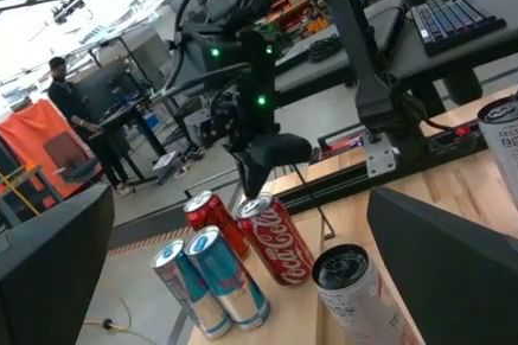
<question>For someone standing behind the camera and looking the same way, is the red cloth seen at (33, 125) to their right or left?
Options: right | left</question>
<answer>left</answer>
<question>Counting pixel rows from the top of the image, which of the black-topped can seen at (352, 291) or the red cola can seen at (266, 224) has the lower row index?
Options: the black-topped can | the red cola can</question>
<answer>the red cola can</answer>
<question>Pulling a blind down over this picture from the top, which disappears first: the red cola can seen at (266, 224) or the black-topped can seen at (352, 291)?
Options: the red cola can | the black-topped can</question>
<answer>the red cola can</answer>
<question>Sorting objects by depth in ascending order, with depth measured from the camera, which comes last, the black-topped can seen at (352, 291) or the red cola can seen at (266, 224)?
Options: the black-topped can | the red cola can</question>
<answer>the red cola can</answer>
